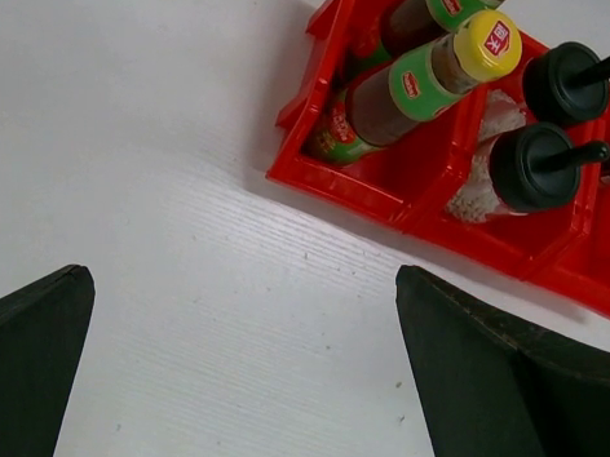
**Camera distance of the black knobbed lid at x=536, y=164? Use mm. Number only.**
346

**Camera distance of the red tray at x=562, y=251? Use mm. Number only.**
400

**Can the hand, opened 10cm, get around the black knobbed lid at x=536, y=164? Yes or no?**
Yes

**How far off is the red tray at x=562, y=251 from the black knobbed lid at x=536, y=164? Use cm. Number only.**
10

